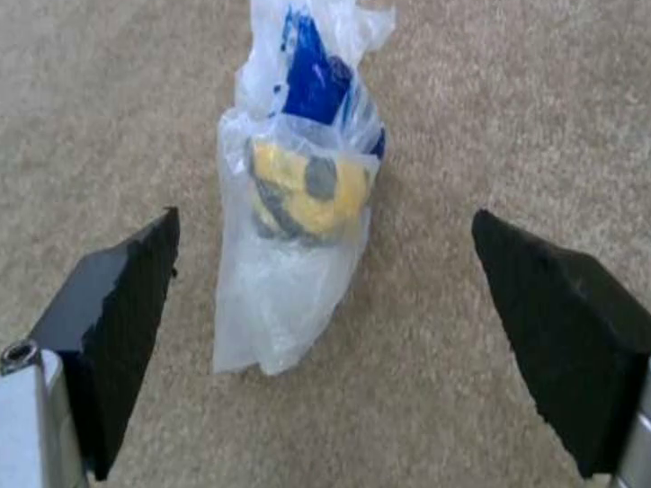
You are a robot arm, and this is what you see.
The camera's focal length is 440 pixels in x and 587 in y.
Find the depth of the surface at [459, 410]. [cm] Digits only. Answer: 18.6
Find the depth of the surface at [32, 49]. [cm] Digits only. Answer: 30.8
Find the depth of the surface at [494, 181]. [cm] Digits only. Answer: 23.5
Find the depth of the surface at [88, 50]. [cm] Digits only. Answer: 30.3
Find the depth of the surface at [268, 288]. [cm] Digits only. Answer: 16.3
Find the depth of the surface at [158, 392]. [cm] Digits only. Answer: 19.4
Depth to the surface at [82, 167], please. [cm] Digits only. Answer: 25.5
